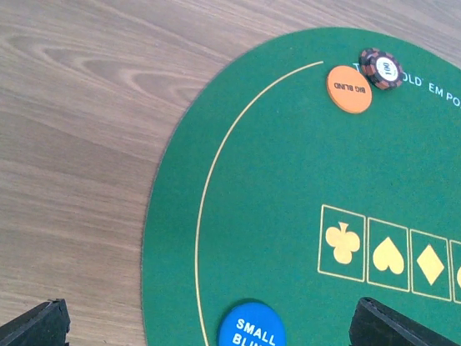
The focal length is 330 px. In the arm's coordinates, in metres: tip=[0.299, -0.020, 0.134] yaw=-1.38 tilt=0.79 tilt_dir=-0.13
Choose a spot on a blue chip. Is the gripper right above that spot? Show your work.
Blue chip: pixel (252, 337)
Spot straight below the gripper: (149, 312)
Offset right in the picture: about 0.068 m
Offset up in the picture: about -0.017 m
Picture right, in the arm's axes = (cos(yaw), sin(yaw)) = (cos(-1.38), sin(-1.38)) = (0.190, -0.982)
Picture up, in the arm's axes = (-sin(yaw), cos(yaw)) = (0.982, 0.190)
Move = offset right * picture right + offset up * picture up = 0.068 * (0.190, -0.982) + (-0.017) * (0.982, 0.190) = (-0.004, -0.070) m
Goal = tip + move = (0.299, -0.020) + (-0.004, -0.070) = (0.295, -0.090) m
Distance to move = sqrt((-0.004)^2 + (-0.070)^2) = 0.070 m
Lined up (within 0.02 m)? 0.070 >= 0.02, so no
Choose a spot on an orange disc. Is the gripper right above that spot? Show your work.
Orange disc: pixel (348, 87)
Spot straight below the gripper: (149, 312)
Offset right in the picture: about 0.179 m
Offset up in the picture: about 0.197 m
Picture right, in the arm's axes = (cos(yaw), sin(yaw)) = (cos(-1.38), sin(-1.38)) = (0.190, -0.982)
Picture up, in the arm's axes = (-sin(yaw), cos(yaw)) = (0.982, 0.190)
Move = offset right * picture right + offset up * picture up = 0.179 * (0.190, -0.982) + 0.197 * (0.982, 0.190) = (0.227, -0.138) m
Goal = tip + move = (0.299, -0.020) + (0.227, -0.138) = (0.526, -0.158) m
Distance to move = sqrt(0.227^2 + (-0.138)^2) = 0.266 m
Lined up (within 0.02 m)? 0.266 >= 0.02, so no
